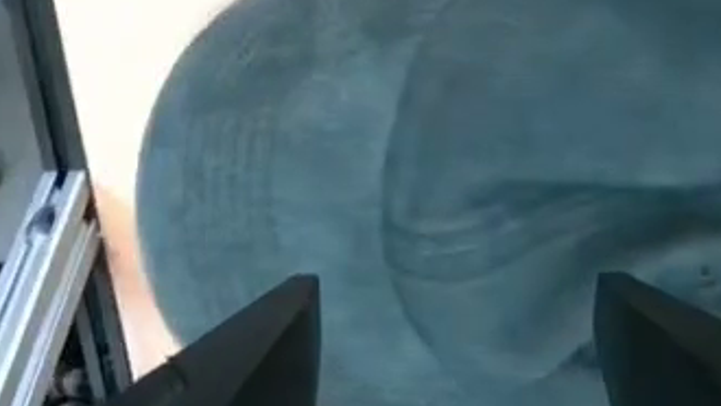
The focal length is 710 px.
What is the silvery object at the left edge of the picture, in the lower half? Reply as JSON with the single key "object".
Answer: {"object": "metal rail or frame bar"}
Give the depth of the point at (405, 247) relative to the camera.
Answer: 17.2 cm.
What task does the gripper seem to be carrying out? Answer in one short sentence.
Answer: It seems to be reaching for or handling a hat.
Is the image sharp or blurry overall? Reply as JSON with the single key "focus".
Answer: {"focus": "blurry"}
Camera distance of the point at (595, 193)?
Answer: 15.2 cm.
whether the point at (88, 53) is farther from the viewer than the point at (383, 206)
Answer yes or no.
Answer: Yes.
distance from camera to the grey-green cap at (667, 136)?
Answer: 14.3 cm.
